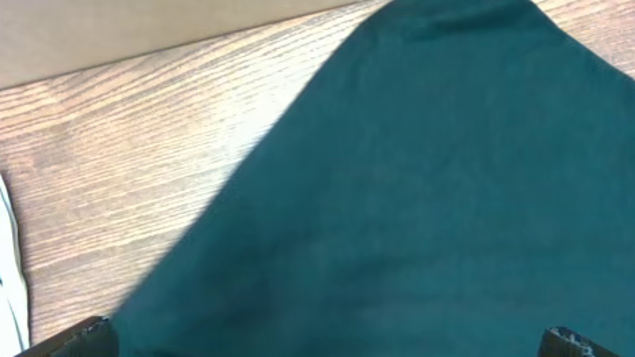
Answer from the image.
- Measure the straight-line distance from point x=628, y=49 to point x=538, y=214. I need it in mm.
= 192
- Please estimate how far point x=21, y=165 lies from point x=286, y=171. I need it in mm.
= 233
- Tell me how far it is between point x=380, y=172 and point x=601, y=147. I need it in mm.
= 205
- Checking: how far is point x=628, y=49 from my camera right now (mm)?
= 416
